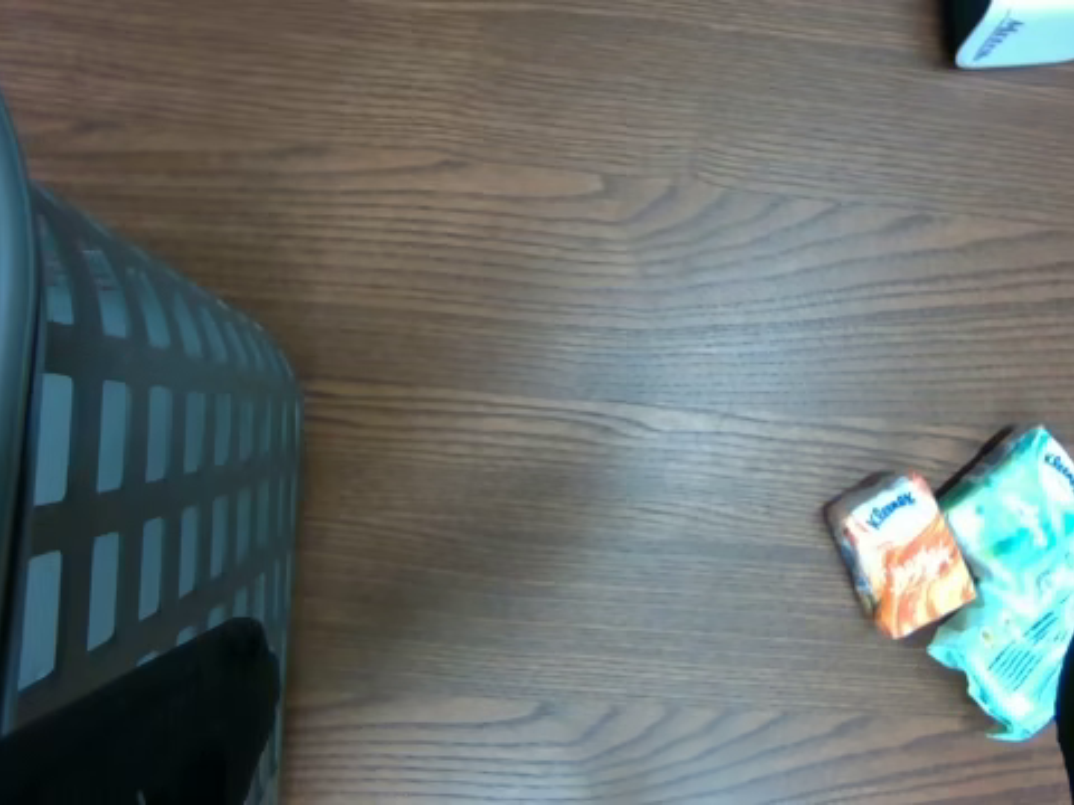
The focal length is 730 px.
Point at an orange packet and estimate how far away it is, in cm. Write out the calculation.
Location: (891, 533)
Edges: (864, 483), (933, 621)
Size in pixels = sqrt((933 - 864)**2 + (621 - 483)**2) = 154 px
Actual size ~ 8.0 cm
Depth = focal length * actual size / size in pixels = 730 * 8.0 / 154 = 37.9 cm
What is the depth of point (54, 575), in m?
0.150
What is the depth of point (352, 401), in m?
0.382
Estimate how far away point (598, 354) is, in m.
0.393
